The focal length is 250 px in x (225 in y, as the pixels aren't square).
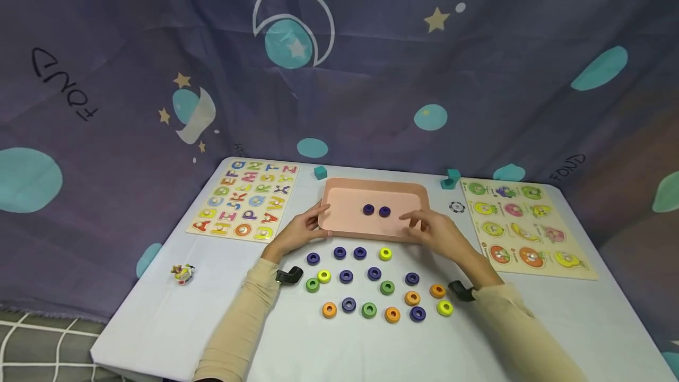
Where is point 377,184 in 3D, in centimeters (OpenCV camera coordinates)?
(13.3, -1.9, 71.6)

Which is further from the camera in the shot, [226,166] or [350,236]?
[226,166]

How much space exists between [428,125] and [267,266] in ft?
1.669

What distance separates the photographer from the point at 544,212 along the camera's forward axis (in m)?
0.632

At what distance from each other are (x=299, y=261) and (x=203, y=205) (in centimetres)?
32.1

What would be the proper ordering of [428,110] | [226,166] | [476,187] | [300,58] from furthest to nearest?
[226,166]
[476,187]
[428,110]
[300,58]

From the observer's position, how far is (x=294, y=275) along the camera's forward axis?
1.672ft

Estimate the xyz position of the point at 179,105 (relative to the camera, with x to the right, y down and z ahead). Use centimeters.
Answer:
(-36.2, -22.4, 59.0)

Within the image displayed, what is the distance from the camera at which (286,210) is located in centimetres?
65.6

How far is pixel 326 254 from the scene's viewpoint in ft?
1.879

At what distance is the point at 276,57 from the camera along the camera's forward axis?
511 millimetres

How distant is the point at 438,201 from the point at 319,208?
324mm

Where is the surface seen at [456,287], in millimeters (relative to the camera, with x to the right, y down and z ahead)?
(234, 201, 465)

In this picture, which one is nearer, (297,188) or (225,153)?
(297,188)

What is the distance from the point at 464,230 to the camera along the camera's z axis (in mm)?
604

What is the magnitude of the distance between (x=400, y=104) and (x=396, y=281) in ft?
1.419

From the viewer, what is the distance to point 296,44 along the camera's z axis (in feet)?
1.616

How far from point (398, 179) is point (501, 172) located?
0.940 feet

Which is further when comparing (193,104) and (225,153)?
(225,153)

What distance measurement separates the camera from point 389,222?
0.626m

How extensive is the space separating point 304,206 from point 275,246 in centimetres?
17.4

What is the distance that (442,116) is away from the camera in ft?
1.900

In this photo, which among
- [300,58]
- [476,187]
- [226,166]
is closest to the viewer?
[300,58]
